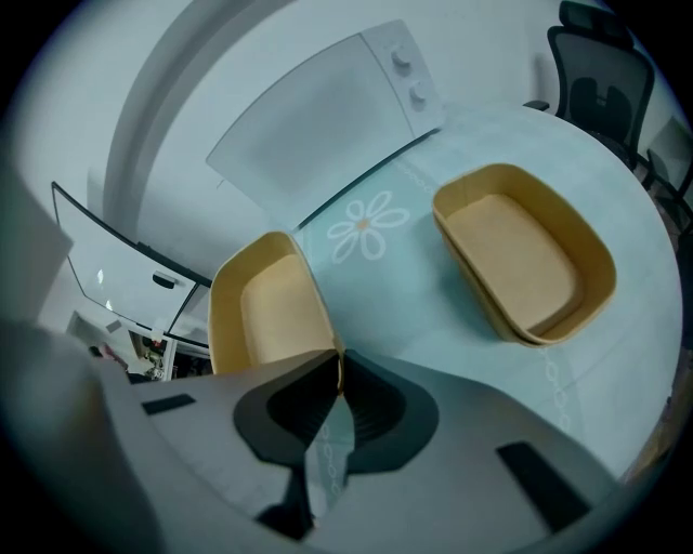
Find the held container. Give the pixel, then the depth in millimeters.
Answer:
(271,313), 165 millimeters

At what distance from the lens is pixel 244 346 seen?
150 mm

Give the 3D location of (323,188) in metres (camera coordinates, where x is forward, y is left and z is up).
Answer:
(0.331, 0.050, 0.185)

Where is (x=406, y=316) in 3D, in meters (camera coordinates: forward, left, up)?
(0.173, -0.067, -0.048)

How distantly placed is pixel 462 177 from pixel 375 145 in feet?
0.734

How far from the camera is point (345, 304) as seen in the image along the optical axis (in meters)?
0.226

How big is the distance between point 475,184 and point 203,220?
1.077 metres

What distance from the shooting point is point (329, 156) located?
0.282m

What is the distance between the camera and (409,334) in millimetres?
162

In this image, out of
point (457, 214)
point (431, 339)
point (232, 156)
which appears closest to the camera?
point (431, 339)

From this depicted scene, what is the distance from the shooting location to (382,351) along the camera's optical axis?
0.170 m

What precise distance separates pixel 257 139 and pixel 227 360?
340 mm

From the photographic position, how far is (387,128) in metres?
0.260

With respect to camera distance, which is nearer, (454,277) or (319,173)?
(454,277)

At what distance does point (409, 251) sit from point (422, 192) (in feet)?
0.376

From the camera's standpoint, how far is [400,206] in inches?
9.78

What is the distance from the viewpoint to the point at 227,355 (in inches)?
5.30

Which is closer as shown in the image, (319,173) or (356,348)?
(356,348)
